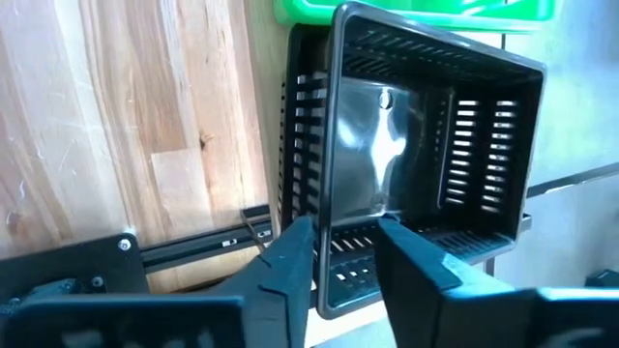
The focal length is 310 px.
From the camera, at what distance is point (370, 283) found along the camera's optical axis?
0.147 metres

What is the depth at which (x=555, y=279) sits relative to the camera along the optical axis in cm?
233.3

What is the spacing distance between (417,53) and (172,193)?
261mm

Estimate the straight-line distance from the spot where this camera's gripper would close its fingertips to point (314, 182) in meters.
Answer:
0.024

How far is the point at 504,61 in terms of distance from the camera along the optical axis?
16.6 cm

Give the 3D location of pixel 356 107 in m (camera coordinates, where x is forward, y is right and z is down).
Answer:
(0.185, 0.024, -0.040)

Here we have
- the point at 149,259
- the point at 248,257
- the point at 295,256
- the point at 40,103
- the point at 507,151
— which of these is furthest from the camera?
the point at 248,257

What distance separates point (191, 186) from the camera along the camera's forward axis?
0.317 metres

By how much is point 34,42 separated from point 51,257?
0.177 metres

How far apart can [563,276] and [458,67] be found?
2.974 metres

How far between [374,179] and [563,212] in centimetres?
267.3

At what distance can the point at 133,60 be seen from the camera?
277 mm

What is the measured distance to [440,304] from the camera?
6.1 centimetres

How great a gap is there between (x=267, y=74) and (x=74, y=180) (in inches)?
8.65

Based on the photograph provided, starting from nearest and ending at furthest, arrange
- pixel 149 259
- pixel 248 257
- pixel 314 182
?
1. pixel 314 182
2. pixel 149 259
3. pixel 248 257

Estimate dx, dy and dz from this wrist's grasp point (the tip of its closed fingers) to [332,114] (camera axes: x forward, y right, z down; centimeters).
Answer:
(0.3, -0.4, -4.0)

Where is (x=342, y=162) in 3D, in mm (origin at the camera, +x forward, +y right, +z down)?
(186, 16, -7)

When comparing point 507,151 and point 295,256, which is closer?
point 295,256

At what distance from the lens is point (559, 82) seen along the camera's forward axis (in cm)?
193.3

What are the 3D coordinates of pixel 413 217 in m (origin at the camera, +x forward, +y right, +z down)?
(0.223, 0.070, 0.030)

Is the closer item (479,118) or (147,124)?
(479,118)

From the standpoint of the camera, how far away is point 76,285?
0.252 meters

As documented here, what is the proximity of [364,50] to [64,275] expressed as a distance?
0.302m

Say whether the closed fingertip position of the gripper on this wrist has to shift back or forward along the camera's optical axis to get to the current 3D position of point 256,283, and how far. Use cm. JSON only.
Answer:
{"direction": "back", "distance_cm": 4.8}

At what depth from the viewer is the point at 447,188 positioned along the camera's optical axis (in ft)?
0.759

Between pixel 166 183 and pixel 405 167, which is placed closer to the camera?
pixel 405 167

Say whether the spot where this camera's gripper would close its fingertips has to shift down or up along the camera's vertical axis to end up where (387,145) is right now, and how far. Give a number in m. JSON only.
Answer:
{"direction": "up", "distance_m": 0.038}
